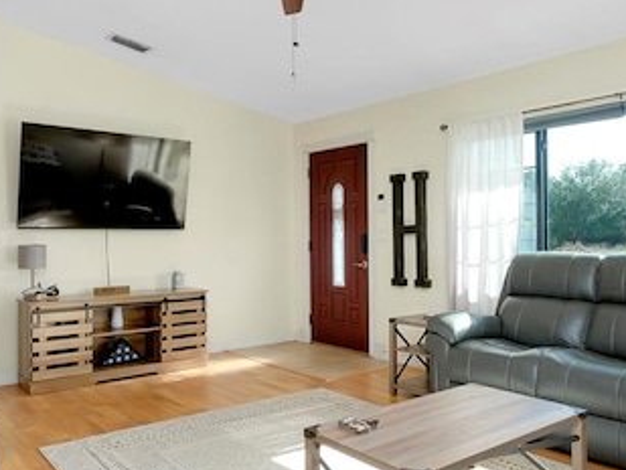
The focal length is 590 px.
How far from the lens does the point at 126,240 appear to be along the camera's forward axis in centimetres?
529

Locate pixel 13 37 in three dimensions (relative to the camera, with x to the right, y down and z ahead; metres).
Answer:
(-2.36, -1.56, 4.66)

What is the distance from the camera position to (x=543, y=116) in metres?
4.30

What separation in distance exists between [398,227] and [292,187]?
5.30 feet

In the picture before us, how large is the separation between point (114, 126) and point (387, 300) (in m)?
2.90

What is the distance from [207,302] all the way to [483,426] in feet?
12.5

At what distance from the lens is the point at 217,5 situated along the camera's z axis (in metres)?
4.03

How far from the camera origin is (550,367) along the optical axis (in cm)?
311

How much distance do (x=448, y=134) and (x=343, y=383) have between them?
7.12 ft

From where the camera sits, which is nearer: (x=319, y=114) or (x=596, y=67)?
(x=596, y=67)

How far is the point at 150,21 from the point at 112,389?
2770 millimetres

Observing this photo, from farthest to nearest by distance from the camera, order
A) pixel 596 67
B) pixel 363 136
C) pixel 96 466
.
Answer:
pixel 363 136, pixel 596 67, pixel 96 466

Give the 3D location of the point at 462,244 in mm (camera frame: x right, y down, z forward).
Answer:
(1185, 70, 4694)

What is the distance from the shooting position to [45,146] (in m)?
4.66

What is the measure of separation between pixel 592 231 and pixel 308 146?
3.04 m

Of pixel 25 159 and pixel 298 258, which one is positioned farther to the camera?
pixel 298 258

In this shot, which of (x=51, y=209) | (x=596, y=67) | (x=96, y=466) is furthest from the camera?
(x=51, y=209)

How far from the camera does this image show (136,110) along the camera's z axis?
5.33 metres

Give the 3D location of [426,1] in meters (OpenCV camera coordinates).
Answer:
(0.71, -1.46, 3.68)

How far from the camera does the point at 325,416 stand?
3.75 m

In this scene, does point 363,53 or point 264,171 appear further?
point 264,171

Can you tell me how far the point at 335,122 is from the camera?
19.6 ft

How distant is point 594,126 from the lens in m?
4.21
